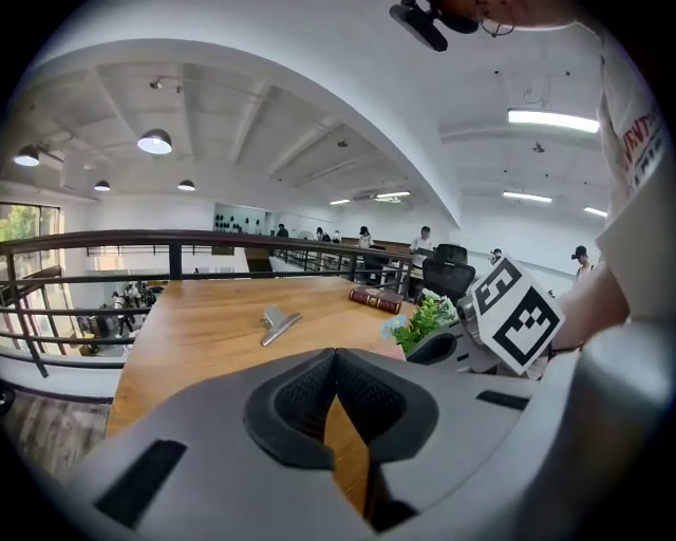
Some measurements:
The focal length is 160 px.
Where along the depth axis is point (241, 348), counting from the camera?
Approx. 28.3 cm
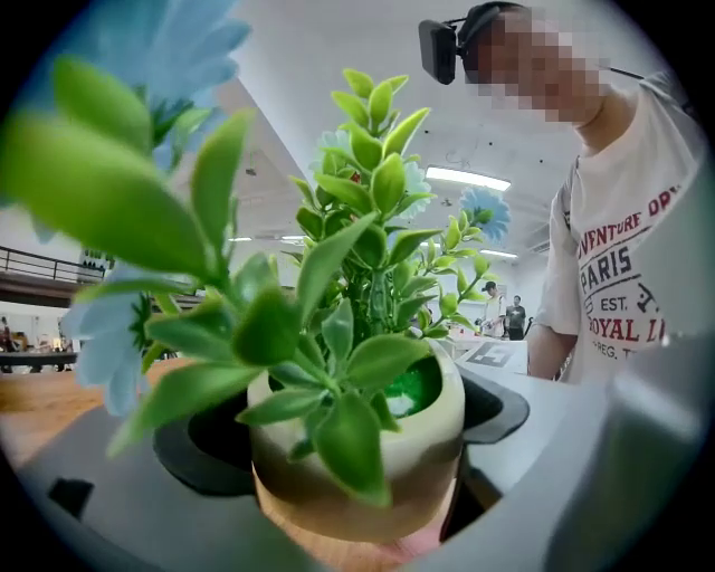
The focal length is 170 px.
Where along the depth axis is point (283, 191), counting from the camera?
Approx. 316.6 cm
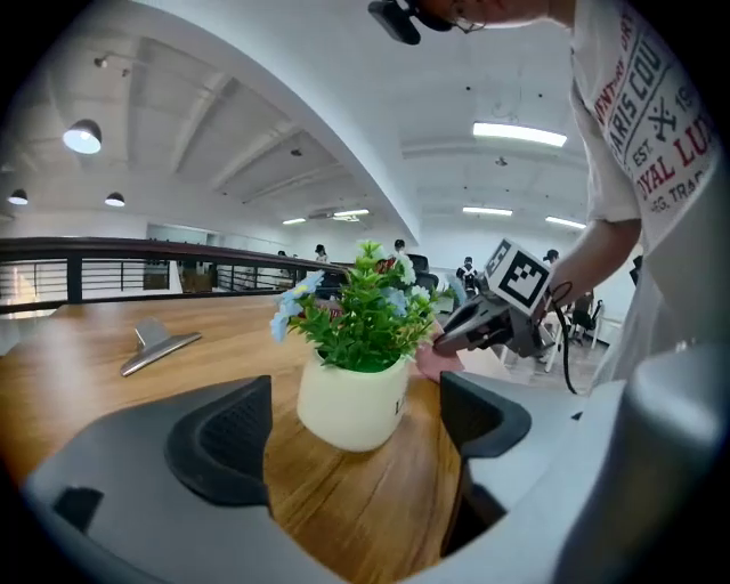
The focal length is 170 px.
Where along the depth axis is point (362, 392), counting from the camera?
Approx. 11.9 cm
